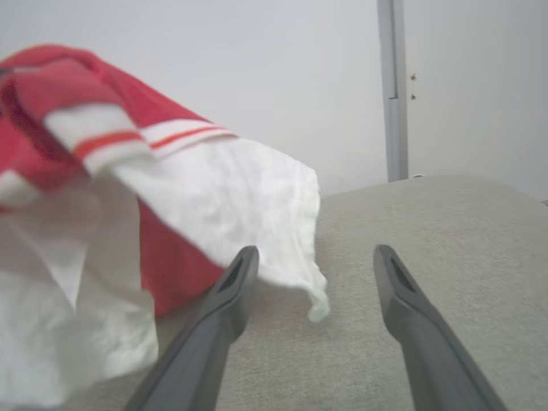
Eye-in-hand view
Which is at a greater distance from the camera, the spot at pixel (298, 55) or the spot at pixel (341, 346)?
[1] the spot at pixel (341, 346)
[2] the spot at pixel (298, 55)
2
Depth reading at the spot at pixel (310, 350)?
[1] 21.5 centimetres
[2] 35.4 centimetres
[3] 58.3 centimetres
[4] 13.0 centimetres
1
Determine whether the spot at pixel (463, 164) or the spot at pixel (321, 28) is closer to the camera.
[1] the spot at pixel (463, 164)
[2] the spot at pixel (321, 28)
2
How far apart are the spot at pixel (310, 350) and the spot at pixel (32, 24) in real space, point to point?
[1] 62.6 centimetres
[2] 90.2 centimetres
1
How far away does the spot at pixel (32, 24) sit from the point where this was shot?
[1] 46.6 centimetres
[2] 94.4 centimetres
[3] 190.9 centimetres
1
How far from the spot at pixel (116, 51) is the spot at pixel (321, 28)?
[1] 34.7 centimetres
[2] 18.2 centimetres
1
